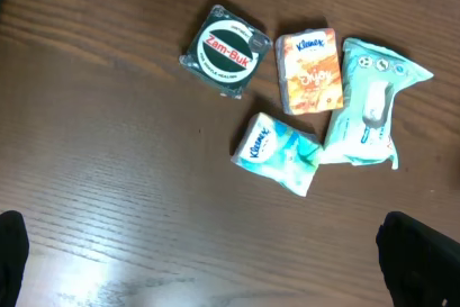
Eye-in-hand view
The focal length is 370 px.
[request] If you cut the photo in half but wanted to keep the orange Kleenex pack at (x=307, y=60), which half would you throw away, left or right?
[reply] left
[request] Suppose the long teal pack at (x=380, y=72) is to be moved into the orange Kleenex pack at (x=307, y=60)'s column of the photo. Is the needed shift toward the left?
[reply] yes
